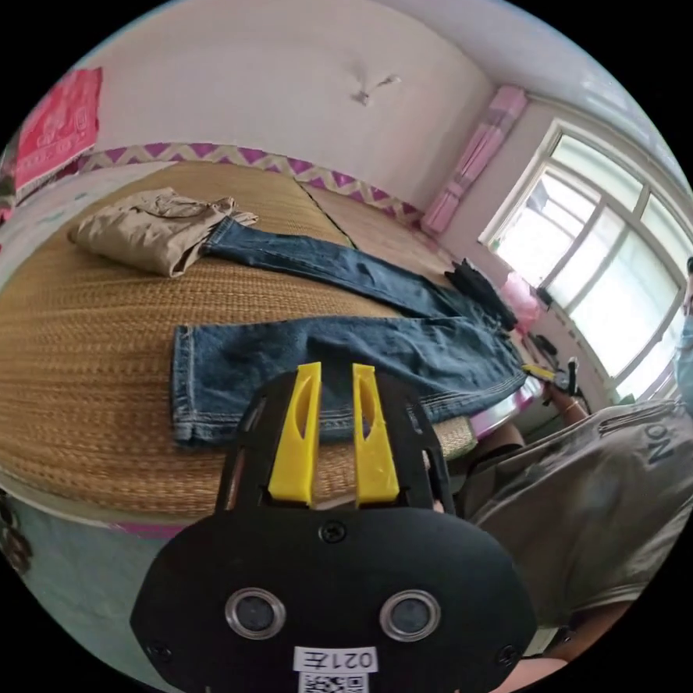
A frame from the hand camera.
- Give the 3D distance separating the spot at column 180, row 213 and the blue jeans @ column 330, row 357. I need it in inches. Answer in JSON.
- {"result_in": 21.2}
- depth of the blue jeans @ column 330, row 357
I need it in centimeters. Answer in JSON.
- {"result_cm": 33.4}
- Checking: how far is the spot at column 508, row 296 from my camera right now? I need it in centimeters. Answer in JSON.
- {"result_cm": 141.9}
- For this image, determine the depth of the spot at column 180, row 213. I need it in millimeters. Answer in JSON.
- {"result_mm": 405}
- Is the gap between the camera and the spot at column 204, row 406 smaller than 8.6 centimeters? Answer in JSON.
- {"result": false}
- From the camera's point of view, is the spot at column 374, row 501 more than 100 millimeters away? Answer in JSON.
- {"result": false}
